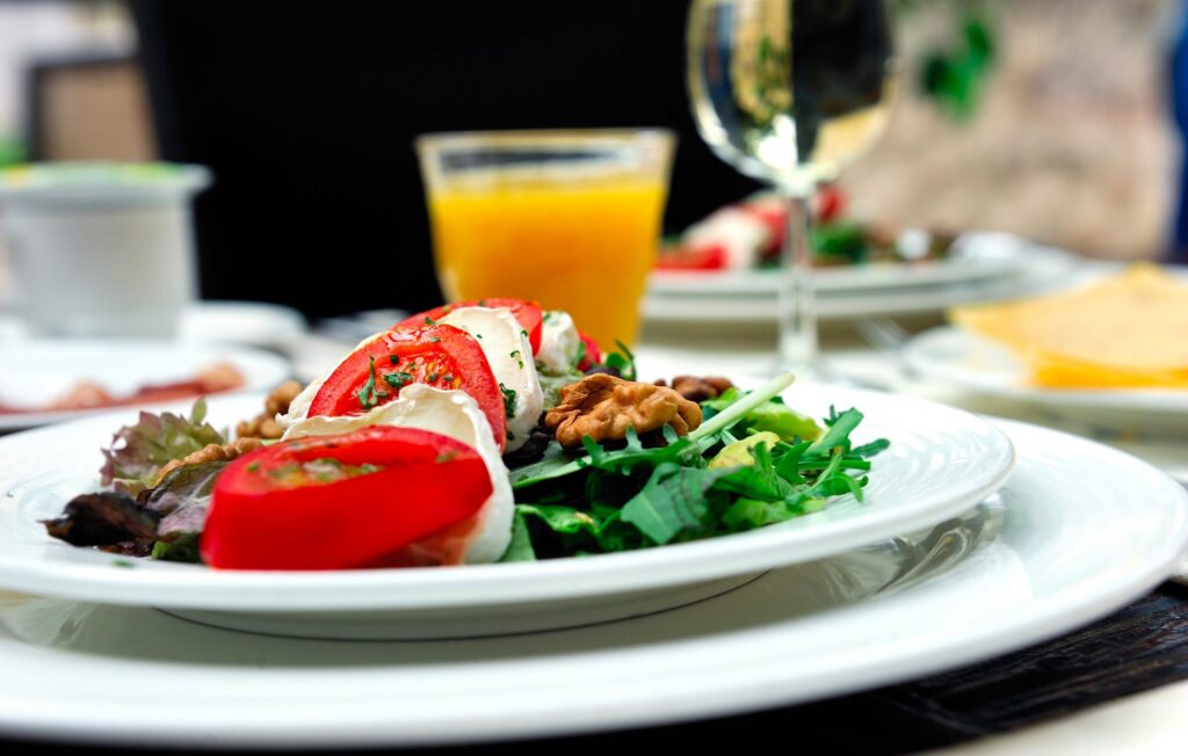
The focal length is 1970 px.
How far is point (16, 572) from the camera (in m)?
0.468
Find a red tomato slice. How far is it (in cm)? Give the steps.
Pixel: (340, 500)
Opposite edges: (202, 531), (485, 469)
Apparent span = √((485 − 202)² + (531 − 469)²) = 290 px
Physical span ≈ 7.1 cm
Depth = focal length × physical span / apparent span = 1970 × 7.1 / 290 = 48.2 cm
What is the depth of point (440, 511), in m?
0.482
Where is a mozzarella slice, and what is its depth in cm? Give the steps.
Pixel: (455, 426)
Opposite edges: (389, 402), (507, 543)
Apparent span = √((507 − 389)² + (543 − 402)²) = 184 px
Physical span ≈ 4.6 cm
Depth = focal length × physical span / apparent span = 1970 × 4.6 / 184 = 49.2 cm
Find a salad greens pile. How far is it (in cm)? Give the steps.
Pixel: (689, 481)
Opposite edges: (514, 520), (885, 442)
Apparent span = √((885 − 514)² + (520 − 442)²) = 379 px
Physical span ≈ 10.2 cm
Depth = focal length × physical span / apparent span = 1970 × 10.2 / 379 = 53.0 cm
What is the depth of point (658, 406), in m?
0.551
